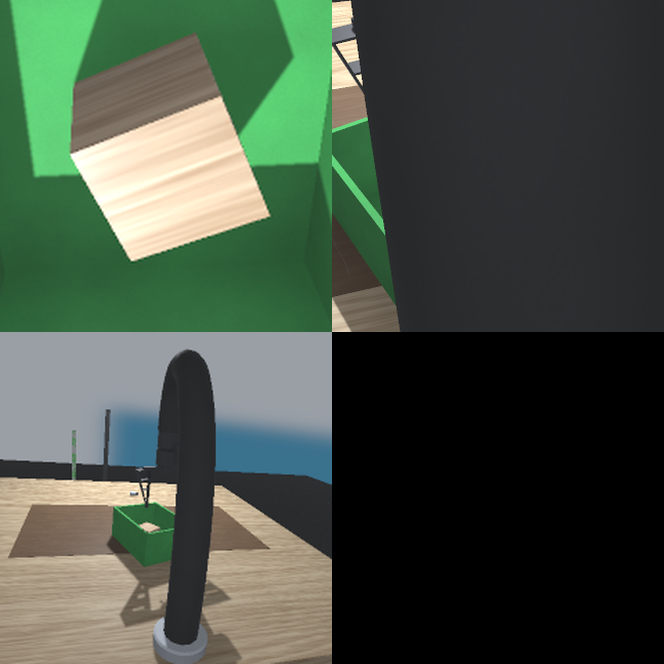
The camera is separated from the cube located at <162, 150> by 0.181 metres.
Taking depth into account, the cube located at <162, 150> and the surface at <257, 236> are 0.100 metres apart.
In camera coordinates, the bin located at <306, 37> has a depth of 0.217 metres.
